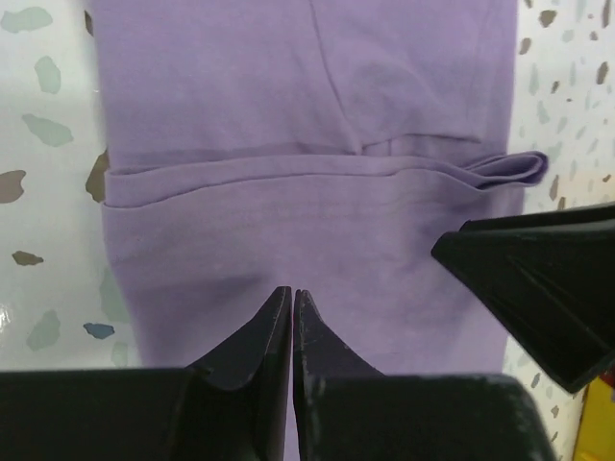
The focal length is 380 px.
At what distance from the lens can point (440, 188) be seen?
20.5cm

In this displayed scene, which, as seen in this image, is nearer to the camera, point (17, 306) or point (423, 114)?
point (17, 306)

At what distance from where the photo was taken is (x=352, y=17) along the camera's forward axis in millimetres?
169

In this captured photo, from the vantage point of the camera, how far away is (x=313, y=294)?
0.186 m

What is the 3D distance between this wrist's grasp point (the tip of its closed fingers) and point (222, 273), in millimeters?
33

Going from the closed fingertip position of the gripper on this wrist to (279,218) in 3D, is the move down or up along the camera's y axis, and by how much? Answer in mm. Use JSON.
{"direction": "up", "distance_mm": 31}

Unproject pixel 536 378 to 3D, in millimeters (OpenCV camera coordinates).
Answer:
(210, 137, 350)

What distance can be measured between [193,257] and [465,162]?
6.43 inches

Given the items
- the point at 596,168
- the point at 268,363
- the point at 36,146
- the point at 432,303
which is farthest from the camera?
the point at 596,168

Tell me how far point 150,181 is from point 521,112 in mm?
246

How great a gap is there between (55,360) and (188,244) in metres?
0.068

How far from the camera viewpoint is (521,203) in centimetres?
25.2

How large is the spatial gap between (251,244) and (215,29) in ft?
0.279

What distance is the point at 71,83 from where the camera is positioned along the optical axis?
12.8 cm

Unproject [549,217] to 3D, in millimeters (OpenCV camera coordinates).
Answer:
(112, -8, 176)

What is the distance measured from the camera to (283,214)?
166 mm

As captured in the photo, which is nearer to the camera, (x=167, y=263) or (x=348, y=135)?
(x=167, y=263)

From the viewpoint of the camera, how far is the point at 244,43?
14.6cm

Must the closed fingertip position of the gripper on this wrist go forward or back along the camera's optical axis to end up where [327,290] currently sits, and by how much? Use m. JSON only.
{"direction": "forward", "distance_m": 0.041}

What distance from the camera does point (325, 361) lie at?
0.254 feet

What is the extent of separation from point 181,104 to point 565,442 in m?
0.515

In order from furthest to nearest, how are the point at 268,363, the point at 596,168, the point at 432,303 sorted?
1. the point at 596,168
2. the point at 432,303
3. the point at 268,363

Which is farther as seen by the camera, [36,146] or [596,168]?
[596,168]

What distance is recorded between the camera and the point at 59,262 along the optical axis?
137 mm

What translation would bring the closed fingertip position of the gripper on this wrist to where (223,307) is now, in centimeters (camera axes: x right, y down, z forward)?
(-3.1, 0.8, 1.6)

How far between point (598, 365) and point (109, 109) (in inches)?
7.83

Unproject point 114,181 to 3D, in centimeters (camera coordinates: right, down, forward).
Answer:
(-7.0, -1.9, 13.1)
